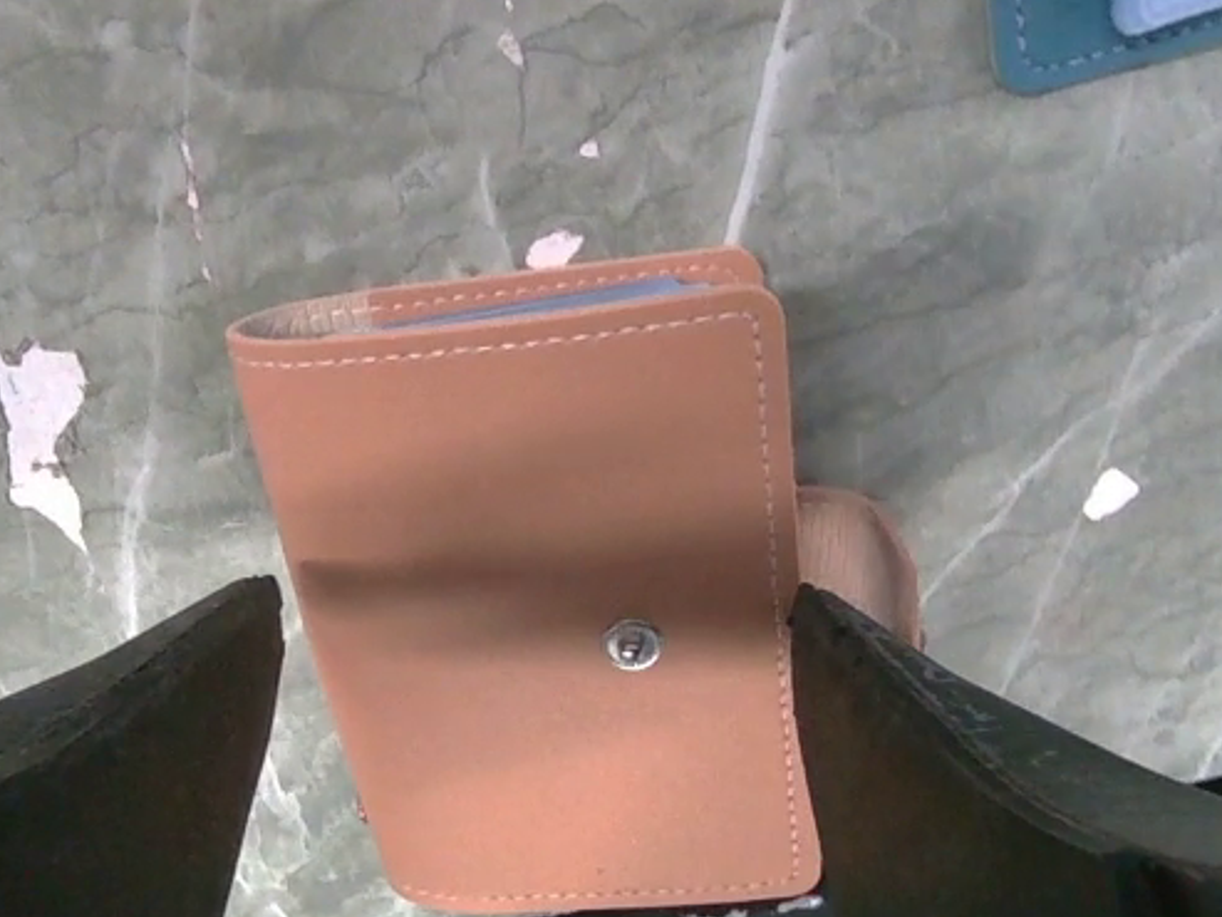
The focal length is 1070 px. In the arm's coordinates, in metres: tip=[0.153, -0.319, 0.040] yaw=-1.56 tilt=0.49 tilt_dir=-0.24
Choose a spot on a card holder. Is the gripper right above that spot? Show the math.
Card holder: pixel (524, 462)
Where the gripper would land: (533, 605)
Gap right in the image: about -0.002 m
Gap up in the image: about 0.022 m
Image right, in the arm's axes = (cos(yaw), sin(yaw)) = (cos(-1.56), sin(-1.56)) = (0.011, -1.000)
Image up, in the arm's axes = (-sin(yaw), cos(yaw)) = (1.000, 0.011)
Move = gap right * image right + gap up * image up = -0.002 * (0.011, -1.000) + 0.022 * (1.000, 0.011) = (0.022, 0.002) m
Target = tip + move = (0.153, -0.319) + (0.022, 0.002) = (0.175, -0.317) m
Distance to move = sqrt(0.022^2 + 0.002^2) = 0.022 m
Lined up (within 0.02 m)? 0.022 >= 0.02, so no
